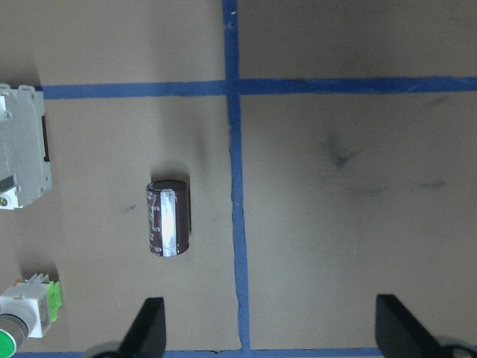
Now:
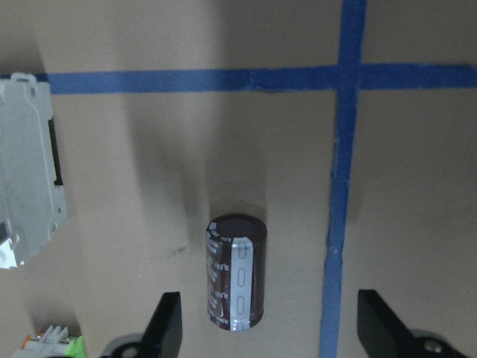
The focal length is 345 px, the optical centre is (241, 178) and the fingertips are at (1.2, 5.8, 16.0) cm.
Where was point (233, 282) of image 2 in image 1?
[163, 219]
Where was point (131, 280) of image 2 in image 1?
[97, 233]
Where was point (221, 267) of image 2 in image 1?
[155, 208]
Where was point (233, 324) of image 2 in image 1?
[165, 251]
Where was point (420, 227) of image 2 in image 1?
[291, 184]
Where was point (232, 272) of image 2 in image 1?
[161, 211]
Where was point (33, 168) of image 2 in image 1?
[31, 145]
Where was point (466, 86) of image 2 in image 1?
[303, 92]
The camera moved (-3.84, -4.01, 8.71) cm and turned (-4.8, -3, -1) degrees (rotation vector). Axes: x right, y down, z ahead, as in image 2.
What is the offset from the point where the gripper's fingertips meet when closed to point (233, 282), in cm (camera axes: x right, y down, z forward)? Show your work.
Match in image 1: (163, 219)
Lens distortion: small
Without the rotation = (163, 219) rotated by (4.8, 3, 1) degrees = (182, 188)
Shift in y = 188 - 282 = -94 px
Pixels from centre = 188 - 178 = 10 px
Depth = (focal length * move down - pixels from centre * move ahead) / shift = (345 * (-4.01) - 10 * 8.71) / (-94) = (-1383.45 - 87.1) / (-94) = -1470.55 / (-94) = 15.6 cm
Right of the camera = (x - centre x) * depth / focal length = (233 - 241) * 15.6 / 345 = -0.4 cm
Down from the camera = (y - centre y) * depth / focal length = (282 - 178) * 15.6 / 345 = 4.7 cm
From the fingertips = (right, down, depth) - fingertips = (-0.4, 4.7, 15.6) - (1.2, 5.8, 16.0) = (-1.6, -1.1, -0.4) cm
Between the fingers? maybe
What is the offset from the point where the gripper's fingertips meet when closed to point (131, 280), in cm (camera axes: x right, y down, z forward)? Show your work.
Match in image 1: (97, 233)
Lens distortion: small
Without the rotation = (97, 233) rotated by (4.8, 3, 1) degrees = (118, 201)
Shift in y = 201 - 280 = -79 px
Pixels from centre = 201 - 178 = 23 px
Depth = (focal length * move down - pixels from centre * move ahead) / shift = (345 * (-4.01) - 23 * 8.71) / (-79) = (-1383.45 - 200.33) / (-79) = -1583.78 / (-79) = 20.0 cm
Right of the camera = (x - centre x) * depth / focal length = (131 - 241) * 20.0 / 345 = -6.4 cm
Down from the camera = (y - centre y) * depth / focal length = (280 - 178) * 20.0 / 345 = 5.9 cm
From the fingertips = (right, down, depth) - fingertips = (-6.4, 5.9, 20.0) - (1.2, 5.8, 16.0) = (-7.6, 0.1, 4.0) cm
Between the fingers? no
